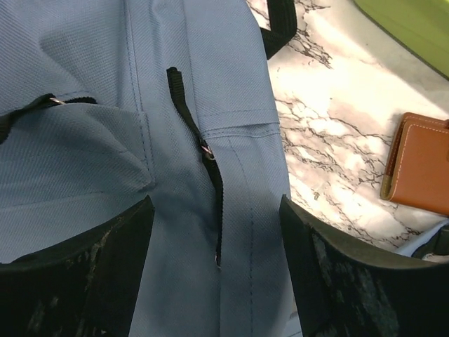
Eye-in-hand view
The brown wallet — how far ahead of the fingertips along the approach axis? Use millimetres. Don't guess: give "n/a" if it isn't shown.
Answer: 70 mm
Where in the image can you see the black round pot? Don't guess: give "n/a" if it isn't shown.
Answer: n/a
